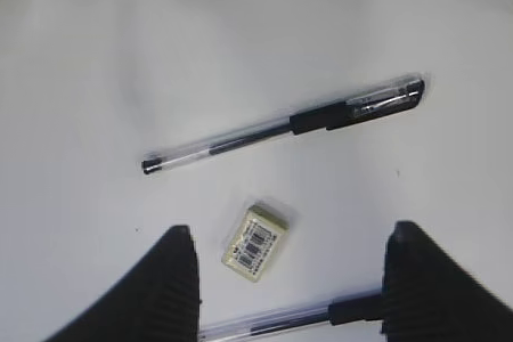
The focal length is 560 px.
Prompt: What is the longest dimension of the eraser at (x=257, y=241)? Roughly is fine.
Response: 35 mm

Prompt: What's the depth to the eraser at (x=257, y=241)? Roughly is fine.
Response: 283 mm

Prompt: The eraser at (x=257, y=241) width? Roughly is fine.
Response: 22 mm

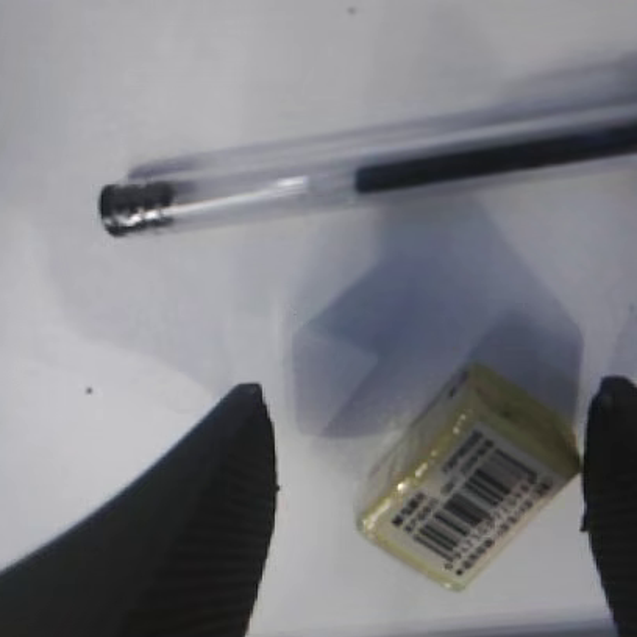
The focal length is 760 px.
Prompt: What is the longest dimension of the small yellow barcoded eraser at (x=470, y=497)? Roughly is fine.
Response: 35 mm

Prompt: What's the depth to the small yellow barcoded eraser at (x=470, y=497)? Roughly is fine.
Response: 120 mm

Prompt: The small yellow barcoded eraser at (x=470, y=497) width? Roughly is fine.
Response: 24 mm

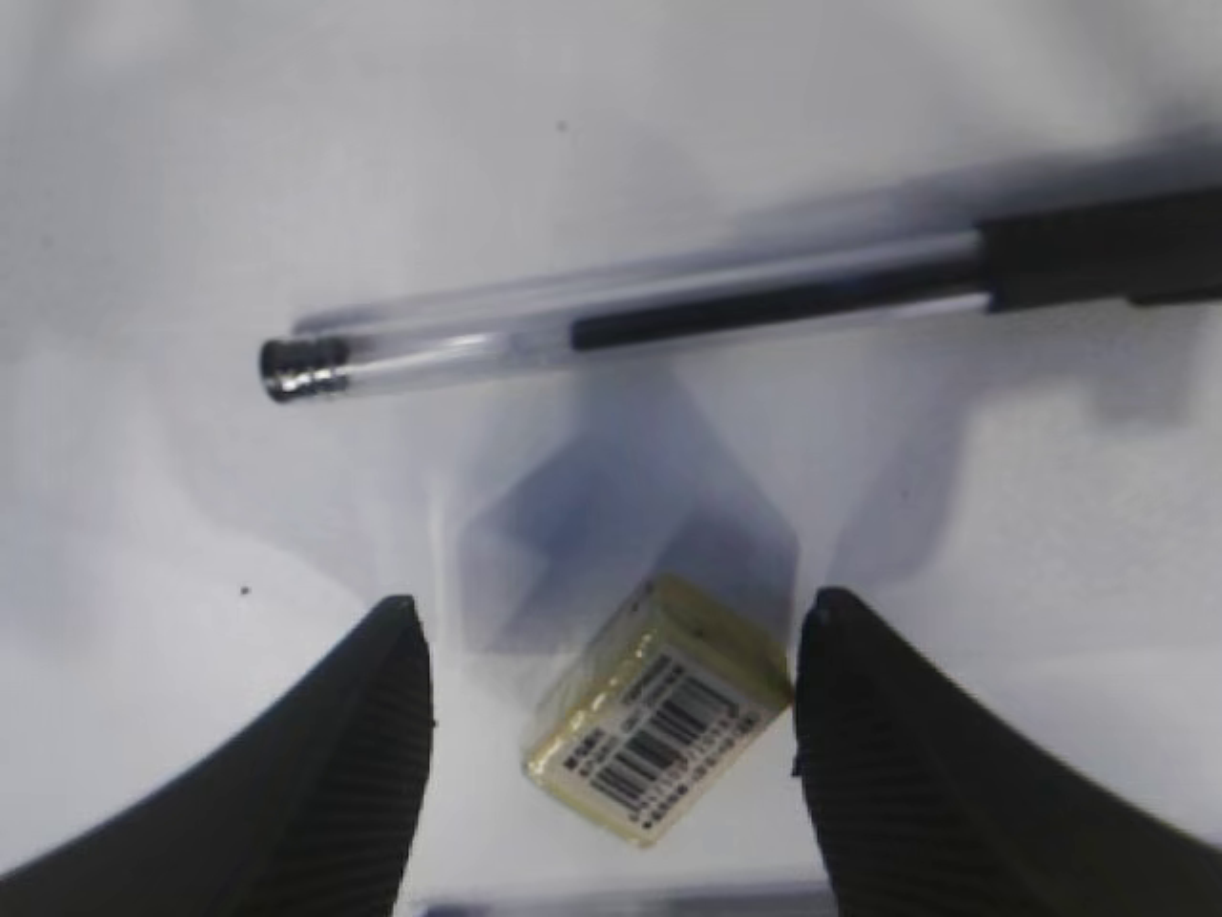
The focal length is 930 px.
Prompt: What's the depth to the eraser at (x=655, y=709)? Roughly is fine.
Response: 119 mm

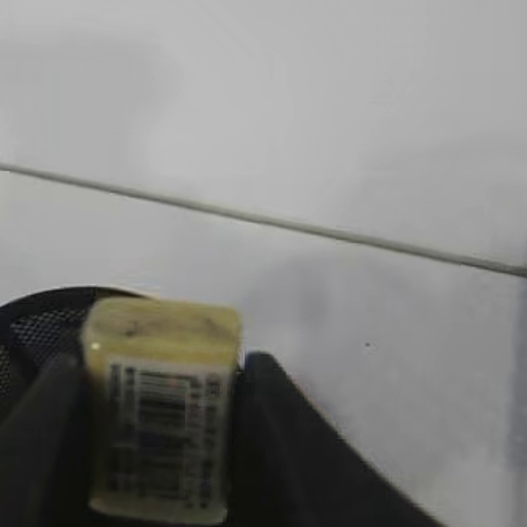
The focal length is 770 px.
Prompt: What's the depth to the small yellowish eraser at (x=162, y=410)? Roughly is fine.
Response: 109 mm

